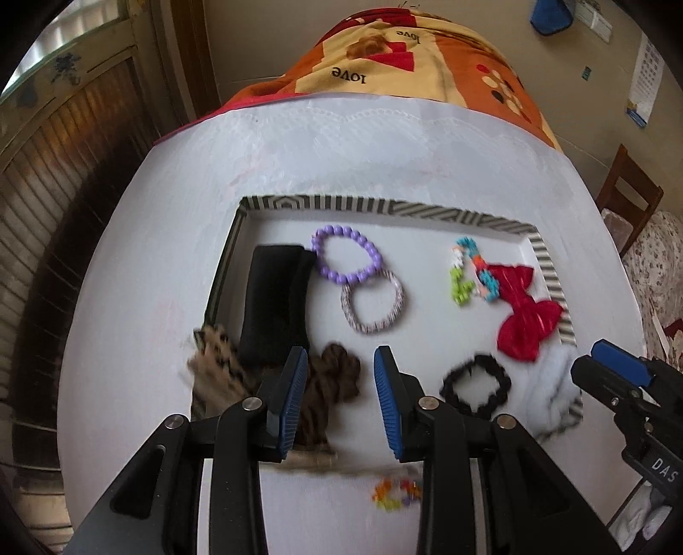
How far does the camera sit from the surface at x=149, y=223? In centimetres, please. Roughly 25.3 cm.
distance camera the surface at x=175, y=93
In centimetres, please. Estimated at 40.1 cm.
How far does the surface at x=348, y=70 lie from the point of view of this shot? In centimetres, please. That's 29.8 cm.
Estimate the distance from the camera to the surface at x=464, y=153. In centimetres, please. The depth is 29.0 cm.
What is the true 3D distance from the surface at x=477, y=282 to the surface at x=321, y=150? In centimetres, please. 23.1 cm or so.
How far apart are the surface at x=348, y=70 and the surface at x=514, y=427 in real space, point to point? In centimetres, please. That's roughly 44.2 cm.
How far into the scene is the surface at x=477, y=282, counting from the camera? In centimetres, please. Estimated at 23.9 cm.
